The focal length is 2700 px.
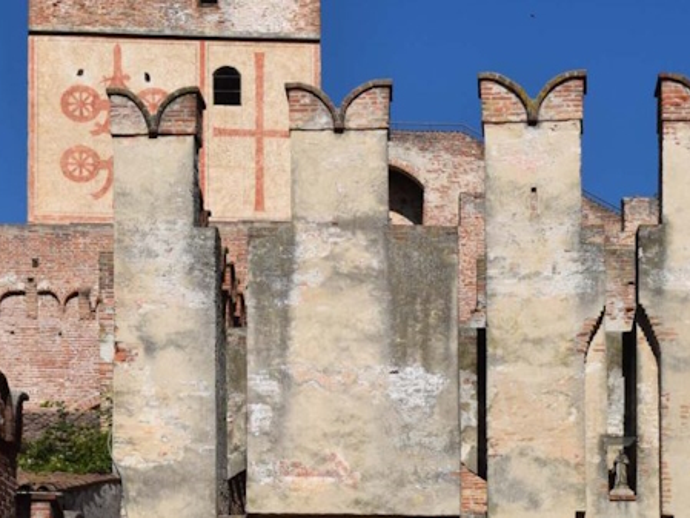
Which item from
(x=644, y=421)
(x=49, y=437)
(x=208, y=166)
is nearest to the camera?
(x=644, y=421)

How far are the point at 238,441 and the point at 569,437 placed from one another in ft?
8.37

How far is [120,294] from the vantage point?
20.8 metres

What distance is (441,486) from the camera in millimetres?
20433

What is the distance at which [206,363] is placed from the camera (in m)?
20.7

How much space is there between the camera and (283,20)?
48071 mm

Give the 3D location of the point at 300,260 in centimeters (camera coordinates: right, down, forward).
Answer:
(-34, 1, 2082)

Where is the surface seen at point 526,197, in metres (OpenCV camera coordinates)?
(1.40, -0.47, 20.80)

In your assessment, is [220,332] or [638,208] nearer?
[220,332]

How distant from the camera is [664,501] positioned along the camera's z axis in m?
20.1

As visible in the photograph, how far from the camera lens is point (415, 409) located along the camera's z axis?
2051 centimetres

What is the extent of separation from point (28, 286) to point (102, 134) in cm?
422

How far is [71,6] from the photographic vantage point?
47.5 meters

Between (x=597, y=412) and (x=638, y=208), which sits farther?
(x=638, y=208)

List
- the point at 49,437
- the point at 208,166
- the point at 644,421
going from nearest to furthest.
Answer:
1. the point at 644,421
2. the point at 49,437
3. the point at 208,166

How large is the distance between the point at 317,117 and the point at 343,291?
142 centimetres

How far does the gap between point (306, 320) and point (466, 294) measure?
17915mm

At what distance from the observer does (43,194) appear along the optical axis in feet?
155

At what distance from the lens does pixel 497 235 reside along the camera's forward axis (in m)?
20.8

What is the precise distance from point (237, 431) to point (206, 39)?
2775cm

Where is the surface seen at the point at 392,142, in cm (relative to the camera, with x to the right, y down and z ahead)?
(88, -216, 4987)

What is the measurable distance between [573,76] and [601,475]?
3.11 metres
